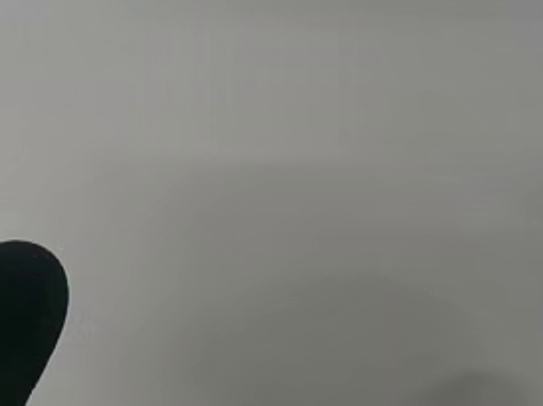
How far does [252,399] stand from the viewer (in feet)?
0.397

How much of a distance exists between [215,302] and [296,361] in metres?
0.017

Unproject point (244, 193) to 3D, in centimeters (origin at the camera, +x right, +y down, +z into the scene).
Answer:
(-0.5, -0.2, 14.6)

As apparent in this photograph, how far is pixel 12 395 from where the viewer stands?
8.6cm

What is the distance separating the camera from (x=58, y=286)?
10.2 centimetres

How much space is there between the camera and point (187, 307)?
130 millimetres

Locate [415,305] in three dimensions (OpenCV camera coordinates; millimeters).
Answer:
(23, 17, 126)

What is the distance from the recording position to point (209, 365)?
12.4 centimetres

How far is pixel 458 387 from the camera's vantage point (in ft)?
0.383

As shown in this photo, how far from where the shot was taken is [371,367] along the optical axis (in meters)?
0.122

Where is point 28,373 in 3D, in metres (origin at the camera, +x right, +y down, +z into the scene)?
(-0.029, 0.020, 0.091)

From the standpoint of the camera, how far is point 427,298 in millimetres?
126

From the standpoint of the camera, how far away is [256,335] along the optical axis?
127mm
